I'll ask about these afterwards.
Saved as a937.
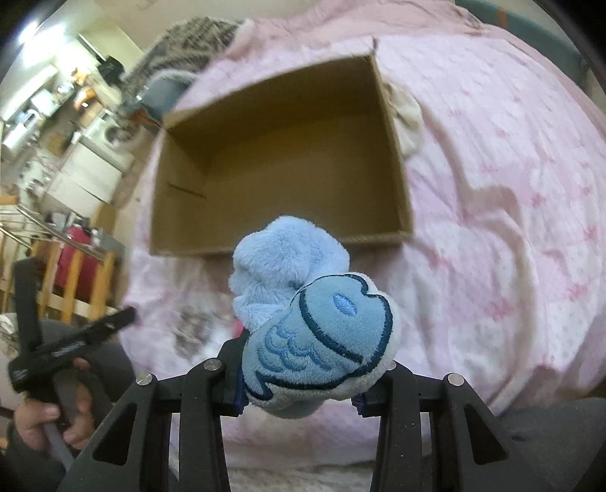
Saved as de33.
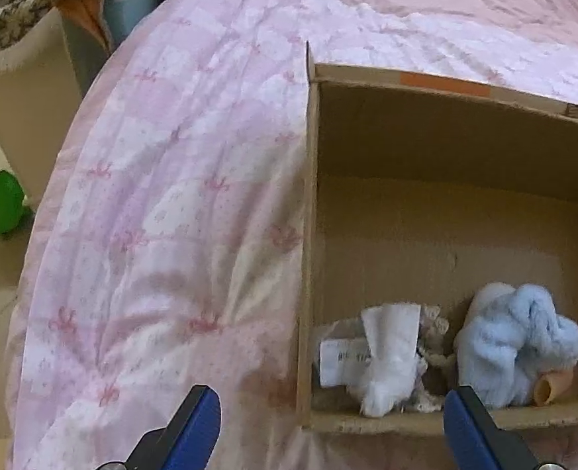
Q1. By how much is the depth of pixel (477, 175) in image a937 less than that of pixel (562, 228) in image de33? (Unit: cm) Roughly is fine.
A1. 8 centimetres

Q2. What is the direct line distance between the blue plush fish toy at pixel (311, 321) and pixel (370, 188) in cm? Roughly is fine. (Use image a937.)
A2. about 21 centimetres

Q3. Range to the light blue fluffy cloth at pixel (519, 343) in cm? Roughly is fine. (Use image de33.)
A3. about 21 centimetres

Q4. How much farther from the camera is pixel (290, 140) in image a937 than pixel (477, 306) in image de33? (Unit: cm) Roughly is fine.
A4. 4 centimetres

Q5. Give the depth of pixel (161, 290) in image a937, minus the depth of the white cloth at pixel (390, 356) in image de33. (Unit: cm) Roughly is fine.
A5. 10 centimetres

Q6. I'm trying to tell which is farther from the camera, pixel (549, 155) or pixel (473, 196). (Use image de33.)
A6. pixel (473, 196)

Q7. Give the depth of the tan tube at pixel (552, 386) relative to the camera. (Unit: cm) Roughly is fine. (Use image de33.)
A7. about 21 centimetres

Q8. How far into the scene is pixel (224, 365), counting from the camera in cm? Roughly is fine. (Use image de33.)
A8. about 25 centimetres

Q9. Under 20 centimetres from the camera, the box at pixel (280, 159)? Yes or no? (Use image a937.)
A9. no

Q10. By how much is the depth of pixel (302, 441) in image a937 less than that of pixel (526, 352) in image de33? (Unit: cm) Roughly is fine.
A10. 5 centimetres

